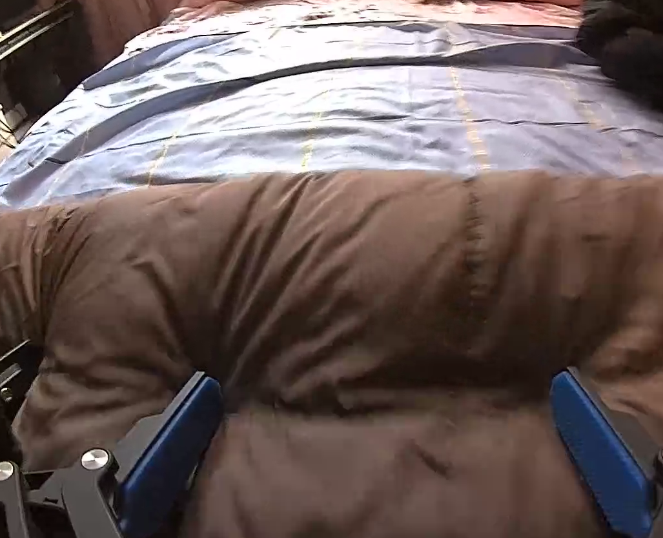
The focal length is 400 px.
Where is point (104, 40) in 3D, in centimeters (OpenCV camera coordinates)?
(-100.2, -94.0, 126.4)

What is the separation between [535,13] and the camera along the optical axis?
28.18 inches

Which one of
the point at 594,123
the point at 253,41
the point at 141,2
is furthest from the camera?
the point at 141,2

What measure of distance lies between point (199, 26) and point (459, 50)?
688 millimetres

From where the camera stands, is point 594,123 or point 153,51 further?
point 153,51

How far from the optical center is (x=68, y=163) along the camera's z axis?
1.369 feet

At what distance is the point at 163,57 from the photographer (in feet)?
2.181

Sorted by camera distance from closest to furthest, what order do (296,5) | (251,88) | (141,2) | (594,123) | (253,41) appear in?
(594,123) → (251,88) → (253,41) → (296,5) → (141,2)

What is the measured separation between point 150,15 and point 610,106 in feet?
5.349

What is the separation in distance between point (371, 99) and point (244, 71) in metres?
0.224

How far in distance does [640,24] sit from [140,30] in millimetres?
1643

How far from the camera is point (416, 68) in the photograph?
0.474 m

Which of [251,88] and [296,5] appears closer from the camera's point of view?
[251,88]

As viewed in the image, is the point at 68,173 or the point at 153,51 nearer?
the point at 68,173

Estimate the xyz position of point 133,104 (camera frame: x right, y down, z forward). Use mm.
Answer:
(-292, -230, 482)

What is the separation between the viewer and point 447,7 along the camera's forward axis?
735 mm

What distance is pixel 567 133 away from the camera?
13.17 inches

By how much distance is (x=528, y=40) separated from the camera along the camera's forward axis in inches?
21.19

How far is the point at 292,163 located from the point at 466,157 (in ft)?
0.497

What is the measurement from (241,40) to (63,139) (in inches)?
14.64

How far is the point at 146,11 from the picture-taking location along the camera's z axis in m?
1.211

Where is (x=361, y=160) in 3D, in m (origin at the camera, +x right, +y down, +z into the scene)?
(0.024, -0.092, 0.327)

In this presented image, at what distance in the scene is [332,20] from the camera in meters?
0.686
